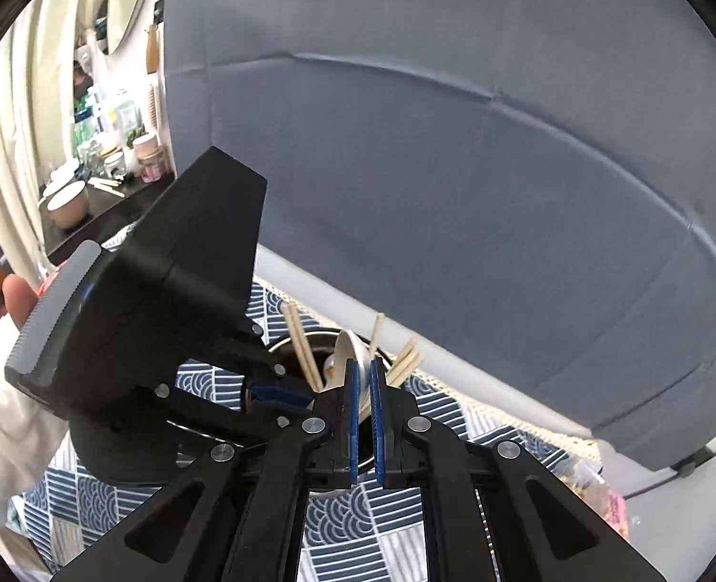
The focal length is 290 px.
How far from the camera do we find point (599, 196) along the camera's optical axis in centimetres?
16.8

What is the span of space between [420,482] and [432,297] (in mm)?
286

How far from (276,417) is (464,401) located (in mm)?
286

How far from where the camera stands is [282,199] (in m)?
0.382

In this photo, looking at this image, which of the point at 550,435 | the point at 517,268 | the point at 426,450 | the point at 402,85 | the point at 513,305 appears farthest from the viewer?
the point at 550,435

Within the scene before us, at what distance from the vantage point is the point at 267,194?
392mm

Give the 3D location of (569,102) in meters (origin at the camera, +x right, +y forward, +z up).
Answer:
(0.159, 0.142, 0.142)

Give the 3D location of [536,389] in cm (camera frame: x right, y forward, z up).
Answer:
(23.9, 32.4, -13.1)

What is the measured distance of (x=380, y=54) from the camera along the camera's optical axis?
19.8cm

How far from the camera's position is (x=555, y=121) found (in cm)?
15.8

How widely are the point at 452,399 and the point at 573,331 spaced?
172mm

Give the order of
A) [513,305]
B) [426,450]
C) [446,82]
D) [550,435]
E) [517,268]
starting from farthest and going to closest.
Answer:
[550,435], [513,305], [517,268], [446,82], [426,450]

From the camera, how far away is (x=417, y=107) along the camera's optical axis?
0.215m

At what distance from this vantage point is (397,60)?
0.196 metres

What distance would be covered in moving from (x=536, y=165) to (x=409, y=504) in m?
0.345

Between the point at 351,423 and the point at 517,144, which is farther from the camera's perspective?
the point at 517,144

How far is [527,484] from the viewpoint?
5.2cm

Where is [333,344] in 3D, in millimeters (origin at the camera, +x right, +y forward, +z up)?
(-18, 208, -39)

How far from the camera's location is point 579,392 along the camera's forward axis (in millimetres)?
282

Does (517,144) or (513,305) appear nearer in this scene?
(517,144)

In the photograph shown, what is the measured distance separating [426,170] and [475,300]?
149mm

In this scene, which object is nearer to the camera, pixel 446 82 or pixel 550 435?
pixel 446 82

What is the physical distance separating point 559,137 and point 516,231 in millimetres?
96
